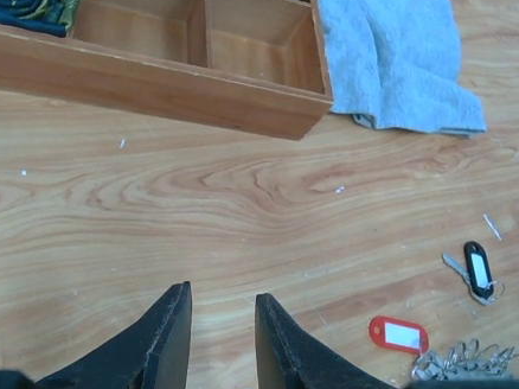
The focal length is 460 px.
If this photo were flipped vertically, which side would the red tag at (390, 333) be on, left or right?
Right.
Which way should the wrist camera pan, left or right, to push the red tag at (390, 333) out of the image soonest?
Left.
